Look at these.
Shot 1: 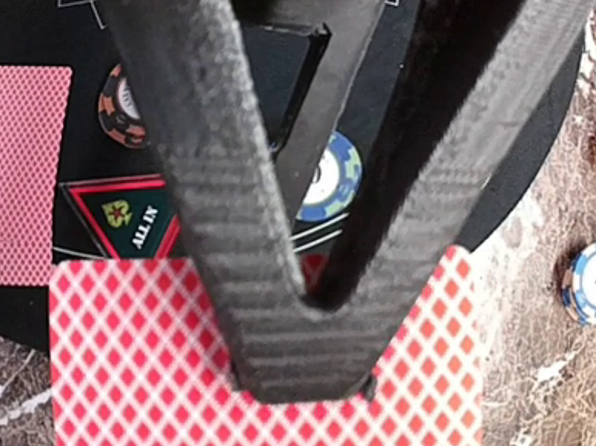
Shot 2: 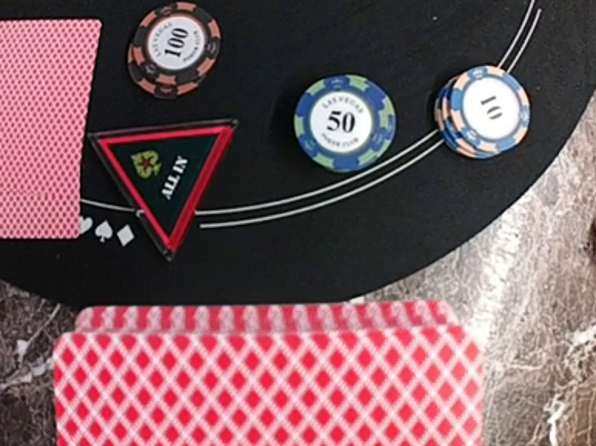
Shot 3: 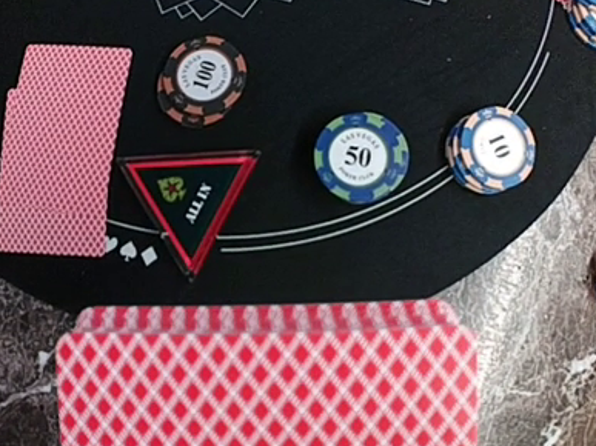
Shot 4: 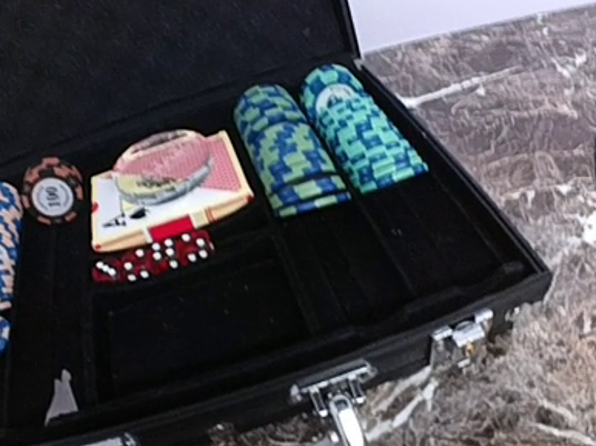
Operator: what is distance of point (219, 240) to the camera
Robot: ~27.5 cm
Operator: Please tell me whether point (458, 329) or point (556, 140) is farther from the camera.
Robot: point (556, 140)
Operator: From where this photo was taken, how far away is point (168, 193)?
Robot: ~28.3 cm
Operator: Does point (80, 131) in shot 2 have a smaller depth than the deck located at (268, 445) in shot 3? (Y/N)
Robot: N
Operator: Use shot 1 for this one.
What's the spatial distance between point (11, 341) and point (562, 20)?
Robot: ~25.5 cm
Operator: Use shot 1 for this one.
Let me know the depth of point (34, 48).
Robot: ~23.3 cm
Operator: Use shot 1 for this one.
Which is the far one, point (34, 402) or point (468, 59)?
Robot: point (34, 402)
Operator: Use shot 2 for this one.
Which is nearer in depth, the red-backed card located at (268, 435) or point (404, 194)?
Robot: the red-backed card located at (268, 435)
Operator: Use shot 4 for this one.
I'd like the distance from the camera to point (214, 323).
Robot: ~24.0 cm
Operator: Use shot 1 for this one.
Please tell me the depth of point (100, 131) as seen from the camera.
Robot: ~23.4 cm
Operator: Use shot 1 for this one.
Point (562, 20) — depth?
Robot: ~5.2 cm
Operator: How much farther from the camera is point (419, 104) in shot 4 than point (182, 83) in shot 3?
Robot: 11.7 cm
